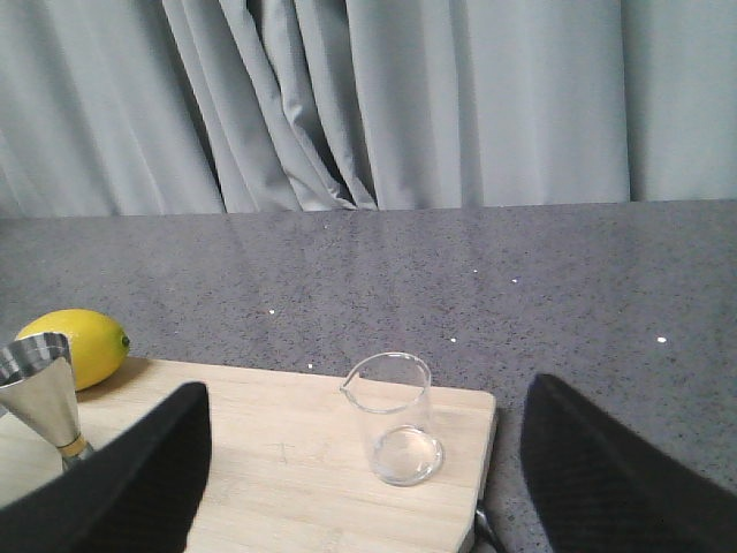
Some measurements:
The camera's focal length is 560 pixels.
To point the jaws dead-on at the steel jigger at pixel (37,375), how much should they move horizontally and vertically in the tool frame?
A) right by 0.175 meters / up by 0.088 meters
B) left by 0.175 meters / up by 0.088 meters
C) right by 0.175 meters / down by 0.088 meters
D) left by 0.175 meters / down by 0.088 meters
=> D
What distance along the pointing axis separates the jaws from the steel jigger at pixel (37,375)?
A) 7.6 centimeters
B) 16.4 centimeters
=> B
